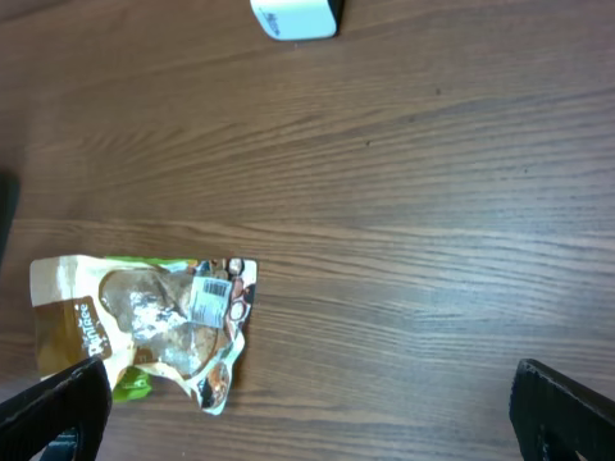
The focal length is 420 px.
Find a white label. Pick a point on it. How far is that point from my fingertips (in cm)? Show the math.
Where the fingertips would meet: at (306, 380), depth: about 9.5 cm
White label: at (210, 288), depth: about 44.4 cm
Forward = object depth - fingertip depth = 44.4 - 9.5 = 34.9 cm
Right of the fingertips: about -10.3 cm
Down from the fingertips: about 3.0 cm
Total distance = sqrt(forward^2 + right^2 + down^2) = sqrt(34.9^2 + (-10.3)^2 + 3.0^2) = 36.5 cm
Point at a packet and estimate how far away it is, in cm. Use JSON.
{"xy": [150, 314], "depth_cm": 44.2}
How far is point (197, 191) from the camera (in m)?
0.490
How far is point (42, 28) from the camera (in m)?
0.711
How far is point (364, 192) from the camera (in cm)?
40.1
